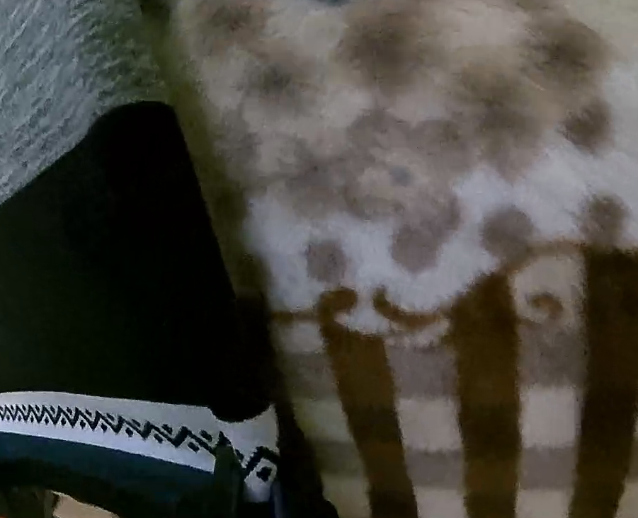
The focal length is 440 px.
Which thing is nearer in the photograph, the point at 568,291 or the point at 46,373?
the point at 568,291

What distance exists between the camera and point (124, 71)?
7.4 centimetres

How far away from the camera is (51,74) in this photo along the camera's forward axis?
77mm

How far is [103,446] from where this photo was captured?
11.6 centimetres

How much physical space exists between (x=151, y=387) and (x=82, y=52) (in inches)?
3.23

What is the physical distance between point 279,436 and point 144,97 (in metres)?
0.08

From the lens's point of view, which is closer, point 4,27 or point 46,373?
point 4,27

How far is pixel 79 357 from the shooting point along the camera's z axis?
10.6 cm

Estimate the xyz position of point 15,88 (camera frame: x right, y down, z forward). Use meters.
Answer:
(-0.070, -0.047, 0.082)

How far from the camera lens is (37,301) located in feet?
0.34

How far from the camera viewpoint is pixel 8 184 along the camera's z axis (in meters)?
0.09

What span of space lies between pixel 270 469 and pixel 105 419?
0.188 feet

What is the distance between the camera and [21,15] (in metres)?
0.07

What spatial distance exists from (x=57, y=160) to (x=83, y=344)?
50 mm

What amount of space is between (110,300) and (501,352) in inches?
3.32

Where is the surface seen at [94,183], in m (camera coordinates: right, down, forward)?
(-0.047, -0.018, 0.083)

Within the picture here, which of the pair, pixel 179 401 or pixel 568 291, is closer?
pixel 568 291

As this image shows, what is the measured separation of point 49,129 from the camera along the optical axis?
0.08 m

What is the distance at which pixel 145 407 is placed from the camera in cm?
10.4

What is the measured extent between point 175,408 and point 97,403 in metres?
0.03

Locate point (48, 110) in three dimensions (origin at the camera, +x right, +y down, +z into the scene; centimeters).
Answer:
(-5.9, -3.7, 8.1)
